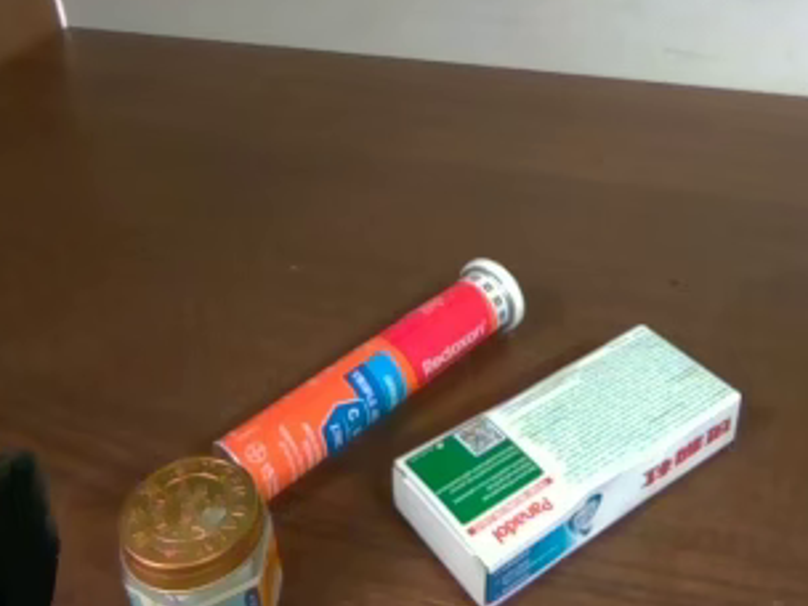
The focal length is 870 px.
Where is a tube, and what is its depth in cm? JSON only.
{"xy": [370, 384], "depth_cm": 32.2}
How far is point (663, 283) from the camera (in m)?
0.42
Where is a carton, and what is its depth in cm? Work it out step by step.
Location: (572, 461)
Edge pixels: (525, 392), (615, 520)
Span in the image = √((615 - 525)² + (520 - 392)²) = 156 px
Physical span ≈ 5.2 cm
Depth = focal length · physical span / span in the image = 870 · 5.2 / 156 = 29.0 cm
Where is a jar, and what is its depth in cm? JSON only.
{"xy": [195, 559], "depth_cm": 22.9}
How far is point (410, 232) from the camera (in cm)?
45.7
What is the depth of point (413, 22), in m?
0.66
